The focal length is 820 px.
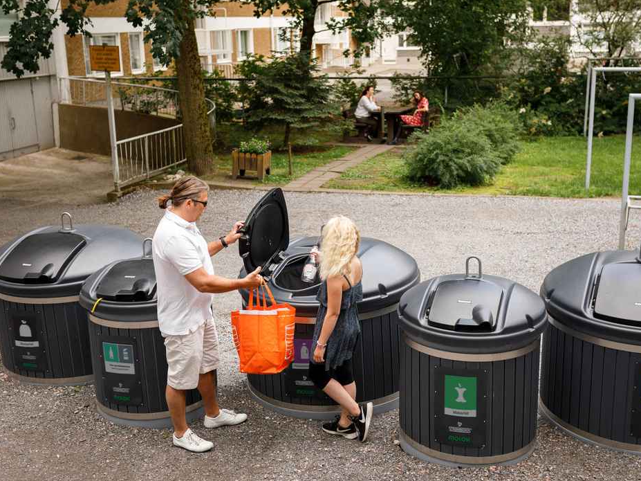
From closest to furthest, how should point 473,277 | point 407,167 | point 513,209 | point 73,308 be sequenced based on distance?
point 473,277
point 73,308
point 513,209
point 407,167

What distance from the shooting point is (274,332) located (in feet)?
16.7

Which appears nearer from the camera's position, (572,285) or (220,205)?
(572,285)

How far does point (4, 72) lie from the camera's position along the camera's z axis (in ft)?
61.0

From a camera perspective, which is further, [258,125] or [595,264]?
[258,125]

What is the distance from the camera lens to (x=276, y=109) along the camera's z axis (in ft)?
55.5

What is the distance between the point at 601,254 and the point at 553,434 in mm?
1248

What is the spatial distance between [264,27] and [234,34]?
7.42 feet

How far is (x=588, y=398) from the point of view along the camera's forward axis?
510 cm

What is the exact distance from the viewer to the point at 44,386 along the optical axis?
20.8 ft

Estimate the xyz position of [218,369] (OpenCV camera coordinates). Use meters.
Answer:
(-0.82, 1.04, 6.59)

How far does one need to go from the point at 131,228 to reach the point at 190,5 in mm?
4779

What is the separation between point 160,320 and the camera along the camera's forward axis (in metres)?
5.11

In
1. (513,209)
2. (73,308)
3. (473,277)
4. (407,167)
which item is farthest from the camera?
(407,167)

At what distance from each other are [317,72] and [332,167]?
115 inches

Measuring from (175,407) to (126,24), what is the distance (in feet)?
61.1

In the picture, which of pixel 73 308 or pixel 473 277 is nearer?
pixel 473 277

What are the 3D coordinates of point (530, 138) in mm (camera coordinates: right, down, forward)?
(4645, -2269, 18006)

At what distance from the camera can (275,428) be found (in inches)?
220

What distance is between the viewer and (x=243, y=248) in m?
5.32

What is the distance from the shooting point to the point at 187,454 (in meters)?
5.29

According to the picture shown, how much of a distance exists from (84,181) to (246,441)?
465 inches

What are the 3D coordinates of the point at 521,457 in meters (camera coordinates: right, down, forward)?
(1.24, 1.34, 5.03)
